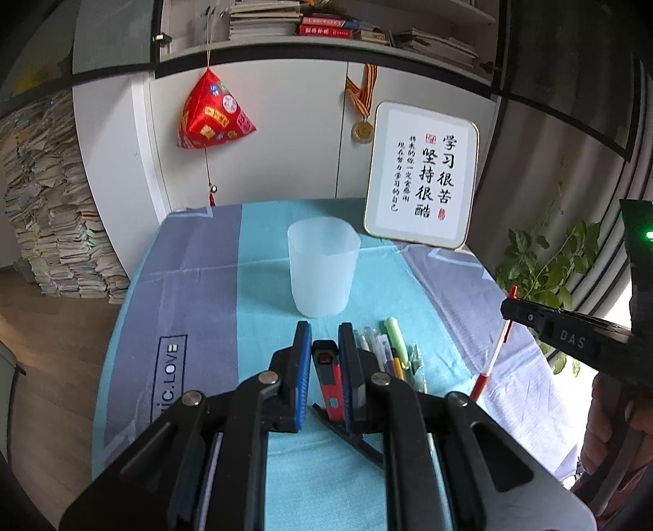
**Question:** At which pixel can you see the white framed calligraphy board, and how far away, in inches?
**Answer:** (423, 176), 14.9in

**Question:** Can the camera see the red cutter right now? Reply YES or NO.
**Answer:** YES

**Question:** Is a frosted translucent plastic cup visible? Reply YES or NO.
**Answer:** YES

